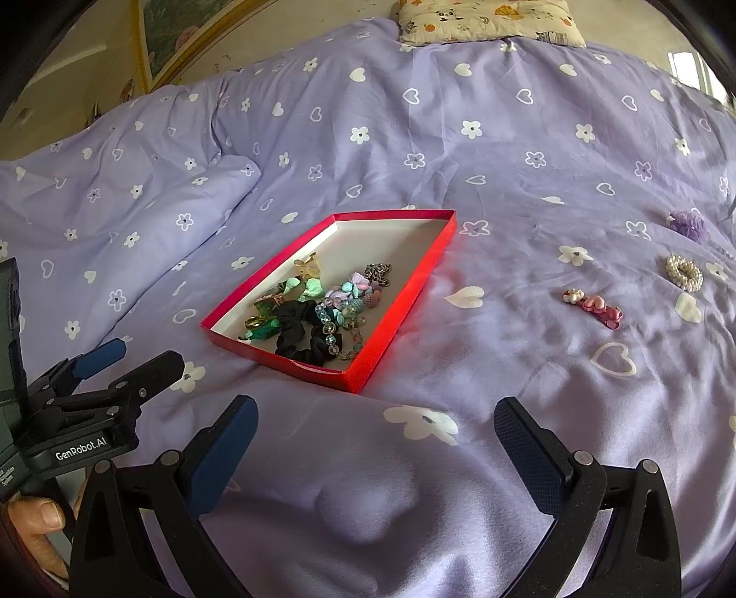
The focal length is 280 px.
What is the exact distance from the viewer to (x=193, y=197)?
1.814ft

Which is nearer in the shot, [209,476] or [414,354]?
[209,476]

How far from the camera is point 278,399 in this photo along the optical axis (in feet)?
0.57

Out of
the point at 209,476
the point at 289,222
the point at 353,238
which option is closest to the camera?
the point at 209,476

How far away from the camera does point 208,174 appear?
60.7 cm

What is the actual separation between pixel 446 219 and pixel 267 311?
263 mm

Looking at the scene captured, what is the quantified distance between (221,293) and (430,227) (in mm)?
319

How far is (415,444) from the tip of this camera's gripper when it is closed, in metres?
0.03

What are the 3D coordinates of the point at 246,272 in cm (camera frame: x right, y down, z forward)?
(-20.1, -6.9, 41.3)

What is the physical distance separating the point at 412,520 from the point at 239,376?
0.20m

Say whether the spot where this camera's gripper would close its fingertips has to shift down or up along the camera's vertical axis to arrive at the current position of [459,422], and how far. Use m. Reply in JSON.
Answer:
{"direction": "down", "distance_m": 0.025}

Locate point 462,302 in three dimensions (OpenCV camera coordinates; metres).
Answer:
(0.077, -0.012, 0.240)

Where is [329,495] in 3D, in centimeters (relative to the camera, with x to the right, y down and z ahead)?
(-2.0, 8.2, 10.9)

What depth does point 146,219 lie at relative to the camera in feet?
1.58

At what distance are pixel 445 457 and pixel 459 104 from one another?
0.61m

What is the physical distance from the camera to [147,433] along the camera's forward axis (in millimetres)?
180

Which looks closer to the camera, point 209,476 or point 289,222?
point 209,476

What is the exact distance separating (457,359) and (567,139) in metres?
0.53

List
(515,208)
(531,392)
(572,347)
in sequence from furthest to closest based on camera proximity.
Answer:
(515,208), (572,347), (531,392)

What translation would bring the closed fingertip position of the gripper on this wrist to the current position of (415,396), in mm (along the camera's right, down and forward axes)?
(25, 15, 45)

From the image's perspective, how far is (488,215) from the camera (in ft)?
1.18

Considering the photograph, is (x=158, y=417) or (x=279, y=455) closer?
(x=279, y=455)

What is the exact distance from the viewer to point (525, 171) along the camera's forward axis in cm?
41.4

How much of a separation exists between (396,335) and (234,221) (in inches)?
23.88

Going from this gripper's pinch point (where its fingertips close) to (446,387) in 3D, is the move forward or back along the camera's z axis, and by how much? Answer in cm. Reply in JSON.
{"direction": "forward", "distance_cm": 4.3}

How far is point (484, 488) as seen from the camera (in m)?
0.09

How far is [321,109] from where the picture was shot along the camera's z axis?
20.76 inches
